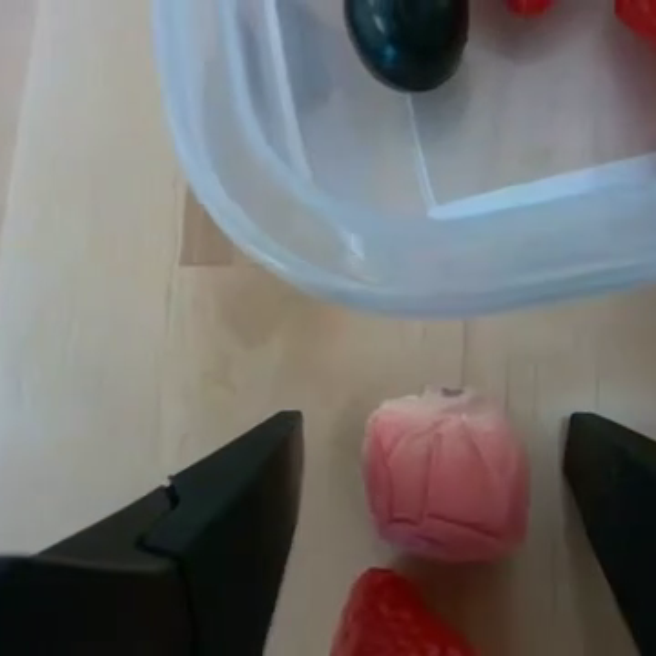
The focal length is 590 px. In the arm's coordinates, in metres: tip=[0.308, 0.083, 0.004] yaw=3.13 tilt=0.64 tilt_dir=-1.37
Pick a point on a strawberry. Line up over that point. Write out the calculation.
Strawberry: pixel (389, 616)
Going straight down, the gripper lands at: (438, 436)
Offset right in the picture ≈ -0.009 m
Offset up in the picture ≈ -0.031 m
Picture right, in the arm's axes = (cos(yaw), sin(yaw)) = (cos(3.13), sin(3.13)) = (-1.000, 0.012)
Picture up, in the arm's axes = (-sin(yaw), cos(yaw)) = (-0.012, -1.000)
Move = offset right × picture right + offset up × picture up = -0.009 × (-1.000, 0.012) + (-0.031) × (-0.012, -1.000) = (0.009, 0.031) m
Goal = tip + move = (0.308, 0.083) + (0.009, 0.031) = (0.317, 0.114) m
Distance to move = √(0.009² + 0.031²) = 0.032 m
Lined up to begin with (within 0.02 m)? 0.032 ≥ 0.02, so no
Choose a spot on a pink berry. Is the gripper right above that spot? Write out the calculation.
Pink berry: pixel (447, 476)
Going straight down, the gripper lands at: (438, 436)
Offset right in the picture ≈ 0.002 m
Offset up in the picture ≈ -0.008 m
Picture right, in the arm's axes = (cos(yaw), sin(yaw)) = (cos(3.13), sin(3.13)) = (-1.000, 0.012)
Picture up, in the arm's axes = (-sin(yaw), cos(yaw)) = (-0.012, -1.000)
Move = offset right × picture right + offset up × picture up = 0.002 × (-1.000, 0.012) + (-0.008) × (-0.012, -1.000) = (-0.002, 0.008) m
Goal = tip + move = (0.308, 0.083) + (-0.002, 0.008) = (0.306, 0.091) m
Distance to move = √((-0.002)² + 0.008²) = 0.008 m
Lined up (within 0.02 m)? 0.008 < 0.02, so yes
